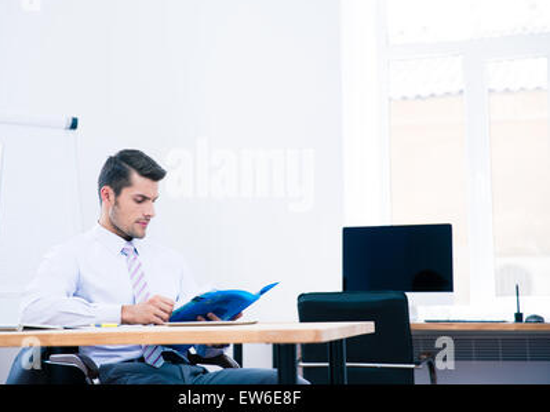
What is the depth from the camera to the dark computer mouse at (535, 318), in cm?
352.4
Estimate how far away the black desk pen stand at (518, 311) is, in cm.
358.8
